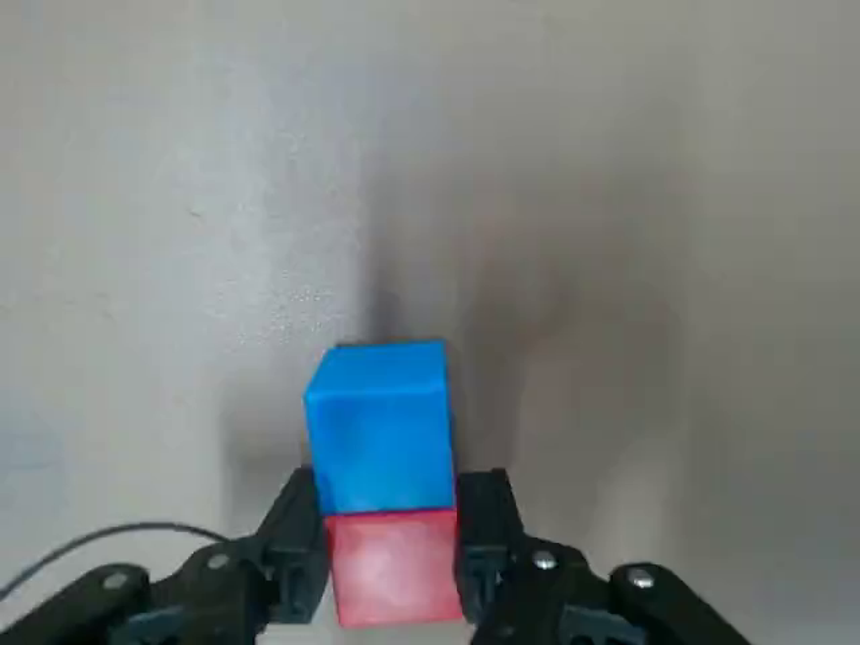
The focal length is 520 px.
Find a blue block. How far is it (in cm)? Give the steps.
Location: (378, 413)
Edge pixels: (310, 433), (449, 423)
Span in the image = √((449 - 310)² + (433 - 423)²) = 139 px
Actual span ≈ 3.3 cm
Depth = focal length × actual span / span in the image = 520 × 3.3 / 139 = 12.3 cm
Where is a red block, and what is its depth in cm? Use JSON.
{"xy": [393, 558], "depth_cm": 12.6}
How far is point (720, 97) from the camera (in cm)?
15.5
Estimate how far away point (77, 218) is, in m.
0.151
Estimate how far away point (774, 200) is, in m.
0.160
